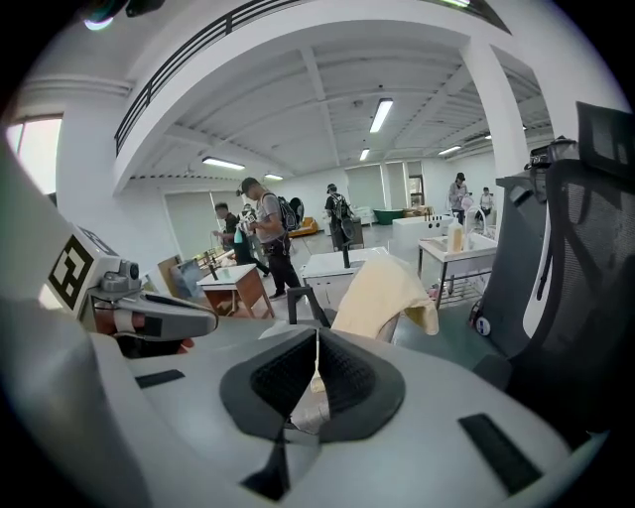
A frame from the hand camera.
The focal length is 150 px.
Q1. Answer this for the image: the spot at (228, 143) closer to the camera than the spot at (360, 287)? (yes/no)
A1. no

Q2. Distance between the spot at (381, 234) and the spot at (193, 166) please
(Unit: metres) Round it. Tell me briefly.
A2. It comes to 5.2 m.

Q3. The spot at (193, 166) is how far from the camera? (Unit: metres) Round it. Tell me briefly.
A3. Roughly 2.5 m from the viewpoint.

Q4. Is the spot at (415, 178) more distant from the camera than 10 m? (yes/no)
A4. no

